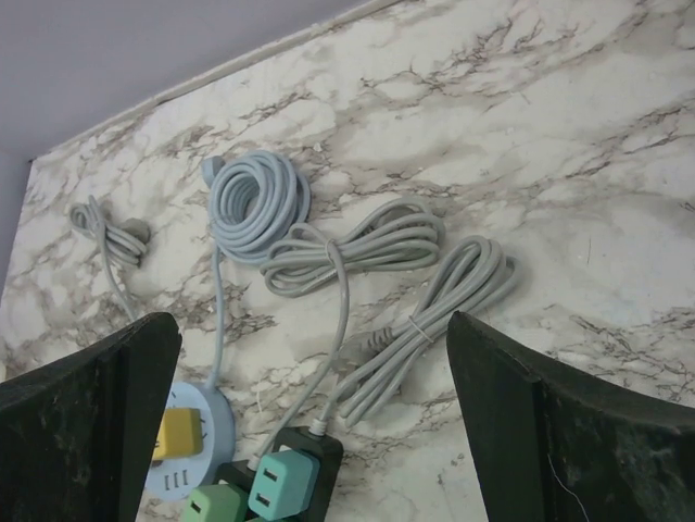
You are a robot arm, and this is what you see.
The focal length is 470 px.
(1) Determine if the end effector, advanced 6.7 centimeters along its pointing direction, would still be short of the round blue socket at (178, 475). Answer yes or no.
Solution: No
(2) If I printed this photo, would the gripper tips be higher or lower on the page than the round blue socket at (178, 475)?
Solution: The gripper tips are higher in the photo.
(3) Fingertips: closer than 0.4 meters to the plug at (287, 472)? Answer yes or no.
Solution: Yes
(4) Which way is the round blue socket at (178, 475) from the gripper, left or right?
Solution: Relative to the end effector, the round blue socket at (178, 475) falls on the left.
